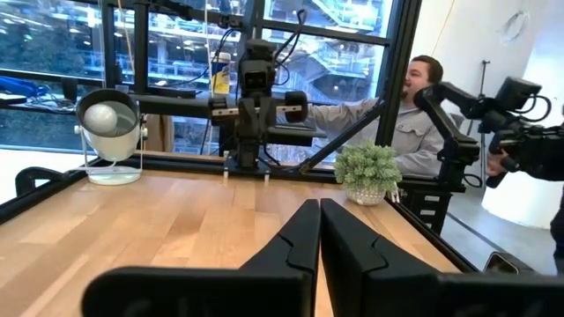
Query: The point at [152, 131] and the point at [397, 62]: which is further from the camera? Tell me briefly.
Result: The point at [152, 131] lies farther out.
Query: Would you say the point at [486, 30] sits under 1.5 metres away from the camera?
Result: no
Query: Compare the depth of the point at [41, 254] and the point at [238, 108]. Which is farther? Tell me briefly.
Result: The point at [238, 108].
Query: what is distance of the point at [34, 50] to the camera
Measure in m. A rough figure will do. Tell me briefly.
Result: 2.85 metres, roughly.
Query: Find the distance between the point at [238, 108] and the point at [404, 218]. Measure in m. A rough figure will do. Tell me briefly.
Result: Looks like 0.42 metres.
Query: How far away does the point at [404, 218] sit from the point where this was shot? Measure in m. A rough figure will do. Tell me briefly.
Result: 0.62 metres.
